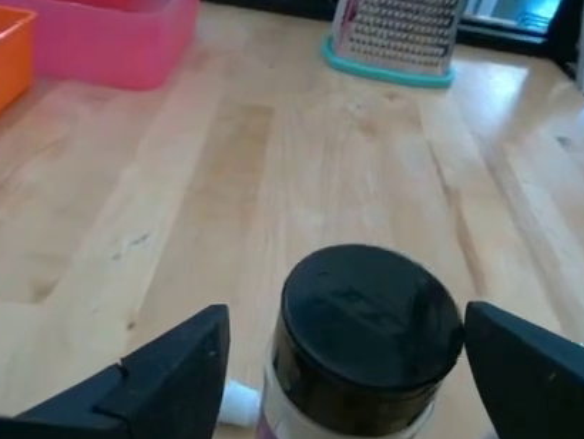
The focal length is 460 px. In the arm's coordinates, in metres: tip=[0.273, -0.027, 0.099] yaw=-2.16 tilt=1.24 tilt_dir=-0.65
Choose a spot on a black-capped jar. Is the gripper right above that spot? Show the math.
Black-capped jar: pixel (362, 362)
Going straight down, the gripper lands at: (344, 318)
Gap right in the image ≈ 0.001 m
Gap up in the image ≈ -0.019 m
Image right, in the arm's axes = (cos(yaw), sin(yaw)) = (cos(-2.16), sin(-2.16)) = (-0.556, -0.831)
Image up, in the arm's axes = (-sin(yaw), cos(yaw)) = (0.831, -0.556)
Move = gap right × image right + gap up × image up = 0.001 × (-0.556, -0.831) + (-0.019) × (0.831, -0.556) = (-0.016, 0.010) m
New position = tip + move = (0.273, -0.027) + (-0.016, 0.010) = (0.257, -0.017) m
Distance to move = √((-0.016)² + 0.010²) = 0.019 m
Lined up (within 0.02 m)? 0.019 < 0.02, so yes
